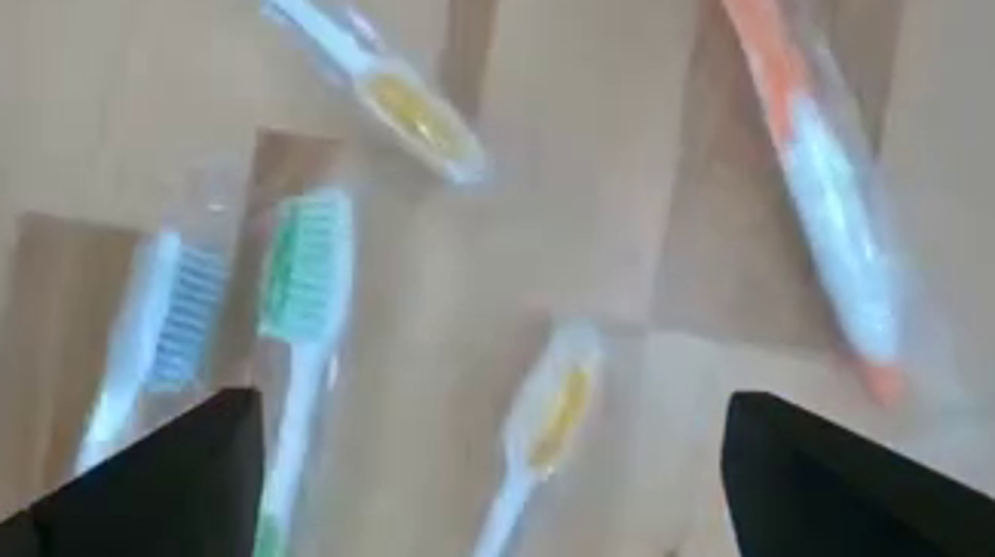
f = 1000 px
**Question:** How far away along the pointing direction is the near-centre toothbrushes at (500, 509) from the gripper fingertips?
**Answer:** 7.7 cm.

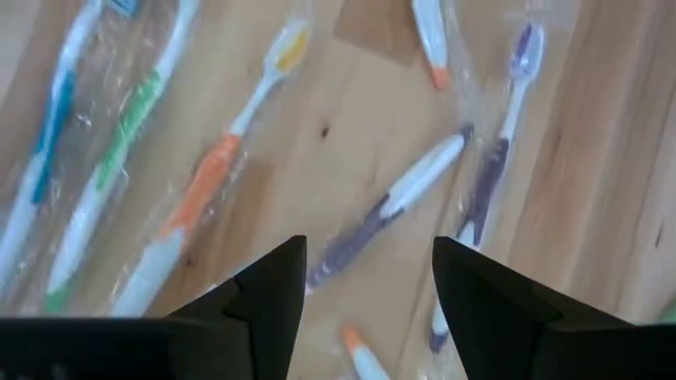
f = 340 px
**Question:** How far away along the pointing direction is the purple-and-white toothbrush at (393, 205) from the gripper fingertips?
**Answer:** 7.0 cm.

